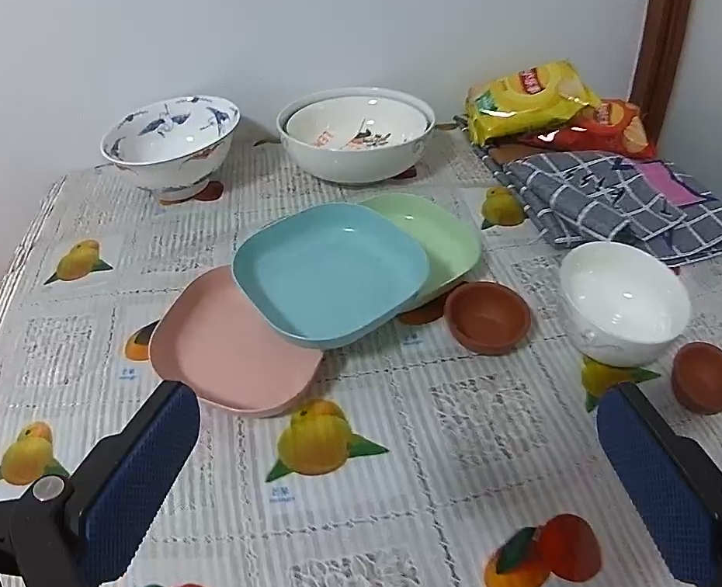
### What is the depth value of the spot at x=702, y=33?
Approx. 54.0 centimetres

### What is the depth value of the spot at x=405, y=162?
Approx. 53.0 centimetres

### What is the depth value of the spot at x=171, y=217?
Approx. 52.7 centimetres

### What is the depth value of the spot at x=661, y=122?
Approx. 69.5 centimetres

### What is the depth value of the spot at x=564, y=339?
Approx. 39.5 centimetres

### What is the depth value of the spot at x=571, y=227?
Approx. 46.2 centimetres

